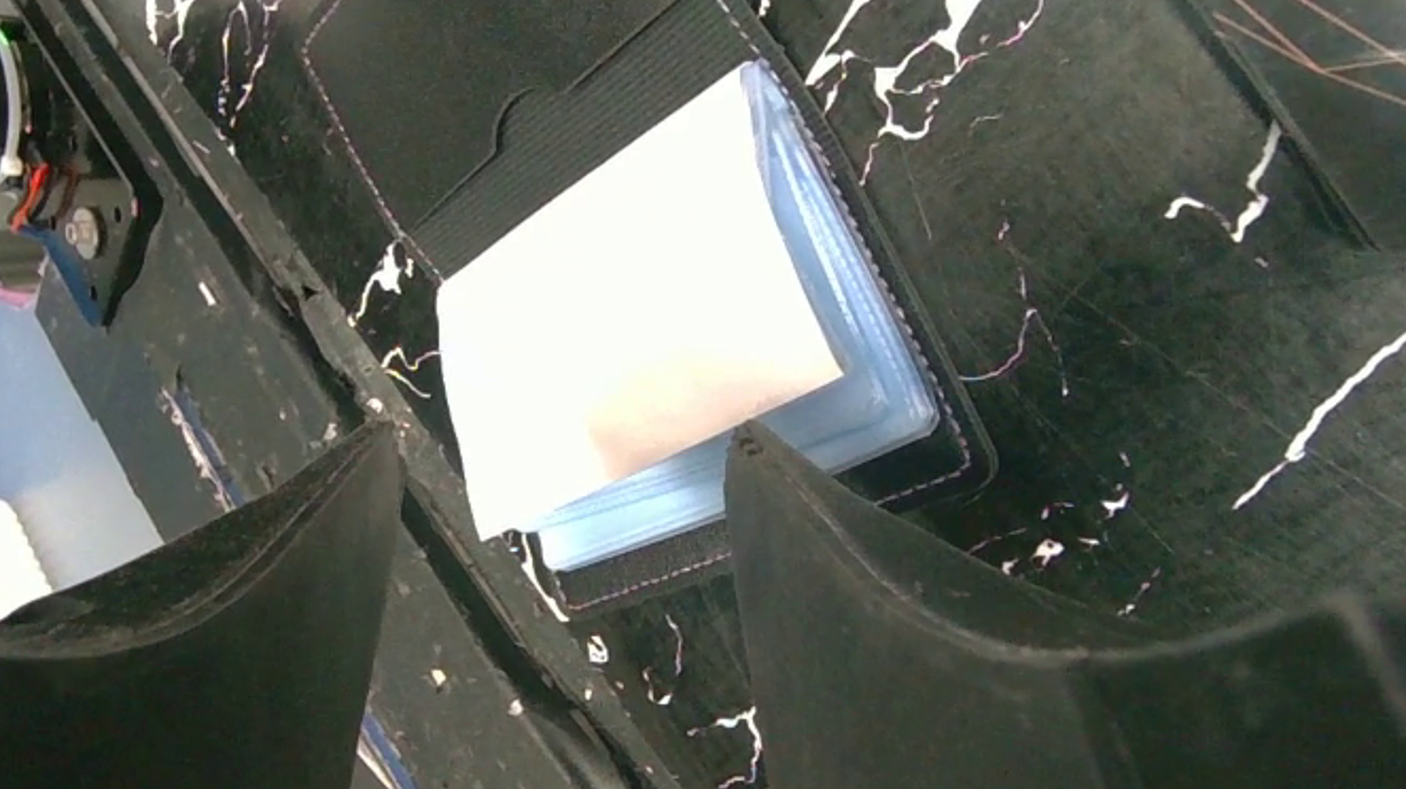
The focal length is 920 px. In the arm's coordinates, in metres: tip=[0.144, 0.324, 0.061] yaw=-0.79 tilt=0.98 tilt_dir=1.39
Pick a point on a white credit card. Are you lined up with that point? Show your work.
White credit card: pixel (647, 289)
Where the gripper would land, going straight down: (657, 407)
Gap right in the picture ≈ -0.004 m
Gap up in the picture ≈ 0.021 m
Picture right, in the arm's axes = (cos(yaw), sin(yaw)) = (cos(-0.79), sin(-0.79)) = (0.704, -0.710)
Picture up, in the arm's axes = (-sin(yaw), cos(yaw)) = (0.710, 0.704)
Move = gap right × picture right + gap up × picture up = -0.004 × (0.704, -0.710) + 0.021 × (0.710, 0.704) = (0.012, 0.018) m
Target = tip + move = (0.144, 0.324) + (0.012, 0.018) = (0.156, 0.342) m
Length of the move = √(0.012² + 0.018²) = 0.022 m
Lined up (within 0.02 m)? 0.022 ≥ 0.02, so no
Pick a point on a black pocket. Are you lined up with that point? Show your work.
Black pocket: pixel (522, 34)
Where the gripper would land, going straight down: (657, 407)
Gap right in the picture ≈ -0.045 m
Gap up in the picture ≈ 0.074 m
Picture right, in the arm's axes = (cos(yaw), sin(yaw)) = (cos(-0.79), sin(-0.79)) = (0.704, -0.710)
Picture up, in the arm's axes = (-sin(yaw), cos(yaw)) = (0.710, 0.704)
Move = gap right × picture right + gap up × picture up = -0.045 × (0.704, -0.710) + 0.074 × (0.710, 0.704) = (0.021, 0.084) m
Target = tip + move = (0.144, 0.324) + (0.021, 0.084) = (0.165, 0.408) m
Length of the move = √(0.021² + 0.084²) = 0.087 m
Lined up (within 0.02 m)? 0.087 ≥ 0.02, so no
